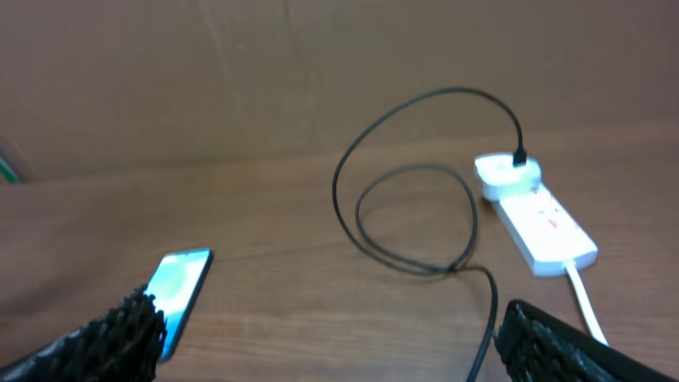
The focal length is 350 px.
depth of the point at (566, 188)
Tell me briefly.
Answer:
It's about 449 millimeters away.
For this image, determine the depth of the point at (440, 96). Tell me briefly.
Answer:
It's 586 millimeters away.
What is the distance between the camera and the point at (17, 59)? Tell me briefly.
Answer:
The depth is 673 millimeters.
